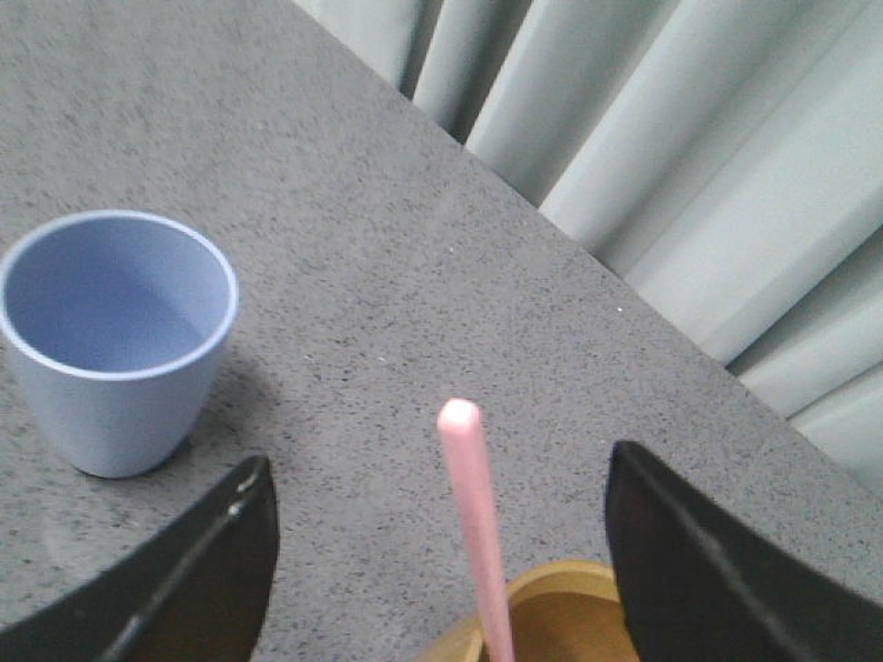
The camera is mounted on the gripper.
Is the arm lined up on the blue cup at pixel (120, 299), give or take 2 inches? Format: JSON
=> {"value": false}
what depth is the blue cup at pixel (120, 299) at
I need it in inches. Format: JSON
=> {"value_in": 11.5}
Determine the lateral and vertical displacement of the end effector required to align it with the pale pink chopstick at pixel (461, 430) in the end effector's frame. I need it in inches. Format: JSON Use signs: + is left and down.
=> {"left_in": -0.1, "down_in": -0.2}
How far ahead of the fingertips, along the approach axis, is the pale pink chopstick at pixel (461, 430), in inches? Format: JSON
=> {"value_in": 0.6}
